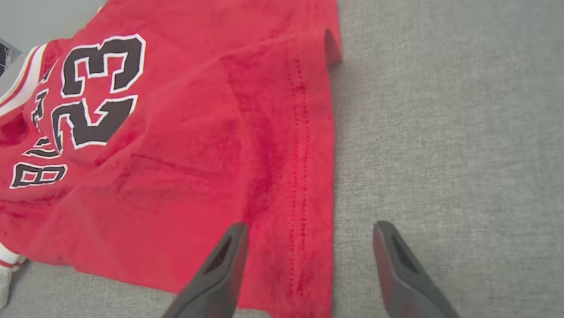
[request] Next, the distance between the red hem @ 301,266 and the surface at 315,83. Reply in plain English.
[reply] 3.2 inches
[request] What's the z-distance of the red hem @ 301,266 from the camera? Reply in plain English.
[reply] About 5.0 inches from the camera.
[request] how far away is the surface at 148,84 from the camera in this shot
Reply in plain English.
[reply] Depth: 8.0 inches.
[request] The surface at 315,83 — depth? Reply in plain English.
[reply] Approximately 5.7 inches.
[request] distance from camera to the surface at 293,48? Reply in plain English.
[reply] The camera is 5.6 inches from the surface at 293,48.
